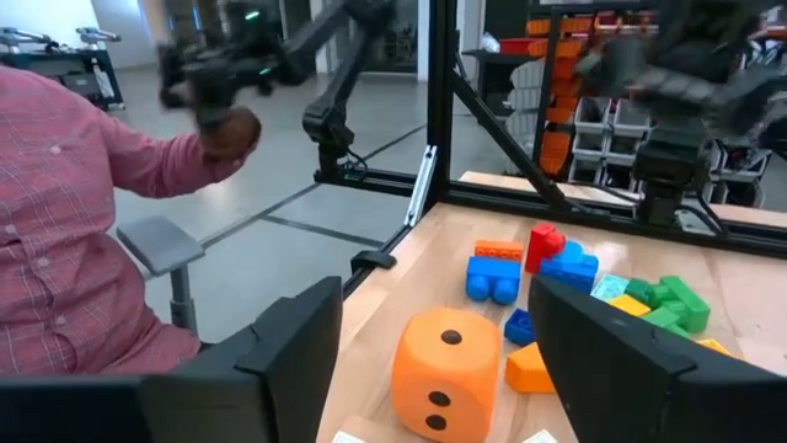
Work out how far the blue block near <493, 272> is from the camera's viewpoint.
48.3 cm
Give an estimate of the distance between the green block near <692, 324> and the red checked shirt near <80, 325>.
68.5 cm
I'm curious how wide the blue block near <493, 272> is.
6.3 cm
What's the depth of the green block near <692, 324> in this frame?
41.0 cm
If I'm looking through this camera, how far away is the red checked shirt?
46.7 cm
